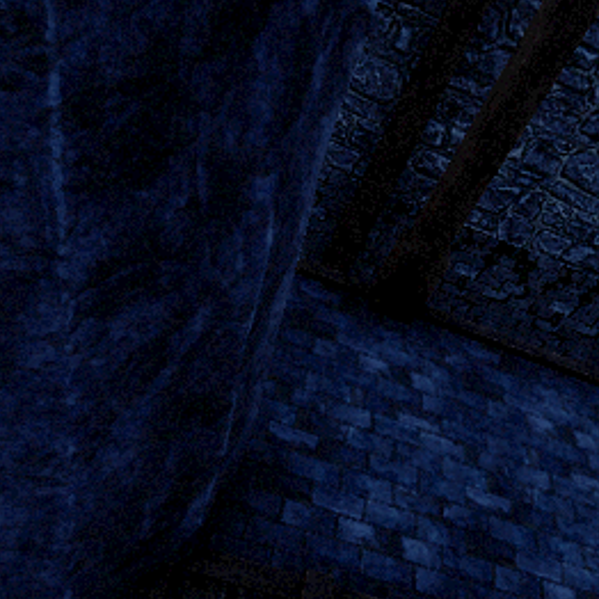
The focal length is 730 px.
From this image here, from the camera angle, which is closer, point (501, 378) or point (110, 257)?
point (110, 257)

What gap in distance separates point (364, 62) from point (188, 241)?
5.93 metres

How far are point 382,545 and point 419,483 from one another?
62cm

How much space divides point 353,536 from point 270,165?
248 centimetres

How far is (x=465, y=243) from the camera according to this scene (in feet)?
32.0

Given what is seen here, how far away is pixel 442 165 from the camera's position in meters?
9.07

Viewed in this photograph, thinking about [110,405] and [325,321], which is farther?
[325,321]

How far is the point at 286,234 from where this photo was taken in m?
3.65

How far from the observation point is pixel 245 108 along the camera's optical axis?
10.1 ft

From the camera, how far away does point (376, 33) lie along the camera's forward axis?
8.19m

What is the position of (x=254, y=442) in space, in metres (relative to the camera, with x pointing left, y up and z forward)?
(0.29, -0.96, 4.80)

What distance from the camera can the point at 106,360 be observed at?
3.06 meters

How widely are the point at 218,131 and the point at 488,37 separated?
5.93m

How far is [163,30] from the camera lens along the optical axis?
2.67m

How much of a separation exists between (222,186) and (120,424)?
1.14 metres

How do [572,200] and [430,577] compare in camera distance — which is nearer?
[430,577]

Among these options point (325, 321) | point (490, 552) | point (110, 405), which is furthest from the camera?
point (325, 321)

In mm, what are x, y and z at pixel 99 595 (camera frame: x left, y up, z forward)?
(1014, -1517, 3655)

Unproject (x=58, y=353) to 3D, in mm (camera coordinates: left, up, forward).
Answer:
(938, -222, 2894)

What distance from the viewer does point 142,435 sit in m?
3.40

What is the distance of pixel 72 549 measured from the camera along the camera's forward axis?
11.1 ft

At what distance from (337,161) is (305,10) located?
609 centimetres

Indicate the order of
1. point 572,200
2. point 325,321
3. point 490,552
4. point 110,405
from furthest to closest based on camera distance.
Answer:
point 572,200
point 325,321
point 490,552
point 110,405
